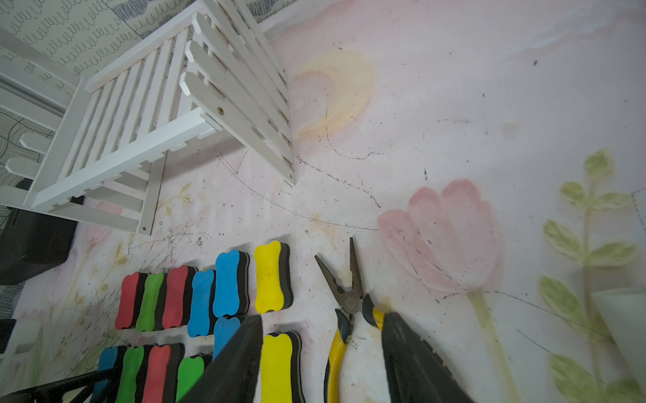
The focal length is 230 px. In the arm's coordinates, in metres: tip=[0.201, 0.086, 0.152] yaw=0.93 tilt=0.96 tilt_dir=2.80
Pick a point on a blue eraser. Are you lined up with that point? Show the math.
Blue eraser: pixel (232, 263)
Where the gripper would land if lowered straight down: (375, 317)
Error right in the image ≈ -0.172 m
Error up in the image ≈ 0.053 m
Image right, in the arm's axes = (cos(yaw), sin(yaw)) = (cos(0.93), sin(0.93)) = (0.598, 0.802)
Image up, in the arm's axes = (-sin(yaw), cos(yaw)) = (-0.802, 0.598)
Move = error right · image right + error up · image up = -0.172 · (0.598, 0.802) + 0.053 · (-0.802, 0.598) = (-0.145, -0.106) m
Goal = tip + move = (0.201, 0.086) + (-0.145, -0.106) = (0.056, -0.020) m
Length of the move = √((-0.145)² + (-0.106)²) = 0.180 m
Lined up (within 0.02 m)? 0.180 ≥ 0.02, so no
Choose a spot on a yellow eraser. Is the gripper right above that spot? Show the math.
Yellow eraser: pixel (274, 298)
Where the gripper would land if lowered straight down: (375, 317)
Error right in the image ≈ -0.105 m
Error up in the image ≈ 0.015 m
Image right, in the arm's axes = (cos(yaw), sin(yaw)) = (cos(0.93), sin(0.93)) = (0.598, 0.802)
Image up, in the arm's axes = (-sin(yaw), cos(yaw)) = (-0.802, 0.598)
Move = error right · image right + error up · image up = -0.105 · (0.598, 0.802) + 0.015 · (-0.802, 0.598) = (-0.075, -0.075) m
Goal = tip + move = (0.201, 0.086) + (-0.075, -0.075) = (0.126, 0.011) m
Length of the move = √((-0.075)² + (-0.075)²) = 0.106 m
Lined up (within 0.02 m)? 0.106 ≥ 0.02, so no
